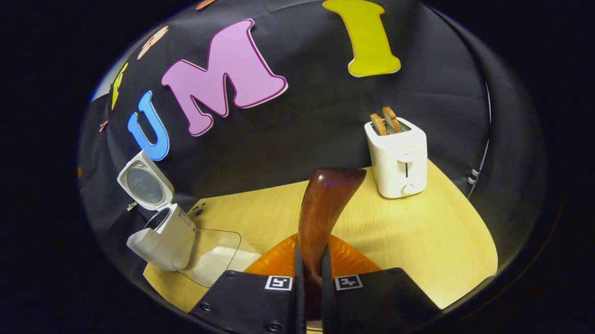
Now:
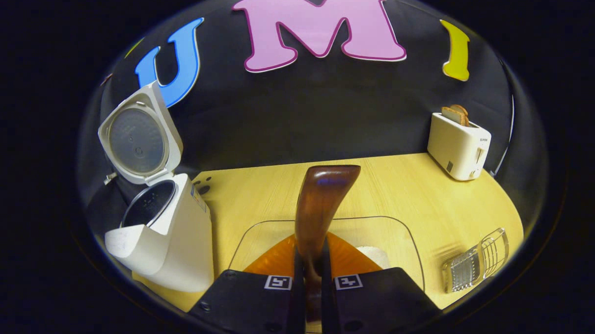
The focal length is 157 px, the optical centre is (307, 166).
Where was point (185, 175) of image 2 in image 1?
[175, 204]
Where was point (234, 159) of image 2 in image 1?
[215, 189]
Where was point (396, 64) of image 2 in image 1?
[287, 94]
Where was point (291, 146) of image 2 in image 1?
[244, 178]
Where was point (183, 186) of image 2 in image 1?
[173, 211]
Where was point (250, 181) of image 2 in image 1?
[225, 204]
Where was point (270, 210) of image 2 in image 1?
[229, 225]
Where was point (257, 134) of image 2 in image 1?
[219, 172]
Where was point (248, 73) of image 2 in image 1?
[193, 136]
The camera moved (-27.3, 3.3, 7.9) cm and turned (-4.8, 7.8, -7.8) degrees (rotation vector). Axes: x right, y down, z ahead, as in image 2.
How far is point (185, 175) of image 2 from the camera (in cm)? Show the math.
In image 1: (175, 204)
Lens distortion: too large to triangulate
Depth ≈ 25.8 cm
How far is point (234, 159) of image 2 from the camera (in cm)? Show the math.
In image 1: (215, 189)
Lens distortion: too large to triangulate
Depth ≈ 50.3 cm
